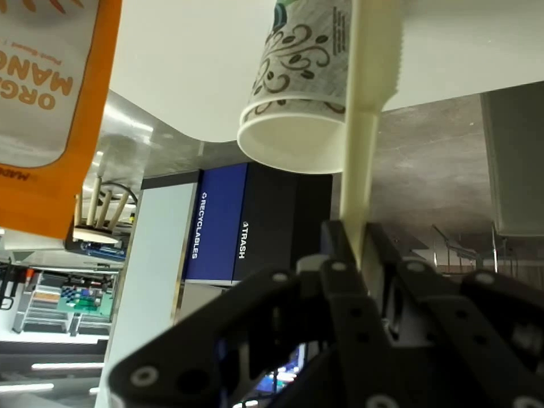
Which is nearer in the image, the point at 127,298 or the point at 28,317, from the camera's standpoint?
the point at 127,298

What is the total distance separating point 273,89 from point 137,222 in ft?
9.889

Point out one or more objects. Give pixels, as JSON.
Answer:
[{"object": "knife", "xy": [373, 73]}]

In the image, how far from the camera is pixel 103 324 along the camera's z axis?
5.924 m

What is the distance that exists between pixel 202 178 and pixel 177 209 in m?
0.278

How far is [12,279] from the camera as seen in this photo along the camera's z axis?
5.339 meters

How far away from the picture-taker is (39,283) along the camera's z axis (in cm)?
549.2

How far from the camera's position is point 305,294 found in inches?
4.80

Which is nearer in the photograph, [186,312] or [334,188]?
[186,312]

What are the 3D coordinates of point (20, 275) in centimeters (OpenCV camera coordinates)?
(-325.0, 92.1, 541.1)

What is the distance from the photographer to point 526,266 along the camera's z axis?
153.95 inches

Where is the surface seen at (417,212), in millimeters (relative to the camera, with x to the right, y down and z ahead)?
(1204, 72, 3420)

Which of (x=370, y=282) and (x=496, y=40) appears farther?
(x=496, y=40)

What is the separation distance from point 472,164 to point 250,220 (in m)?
1.341

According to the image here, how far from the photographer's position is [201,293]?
2.642 metres

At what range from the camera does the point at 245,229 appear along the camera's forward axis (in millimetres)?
2472

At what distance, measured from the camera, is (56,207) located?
19.9cm

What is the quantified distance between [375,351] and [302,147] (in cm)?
22.6
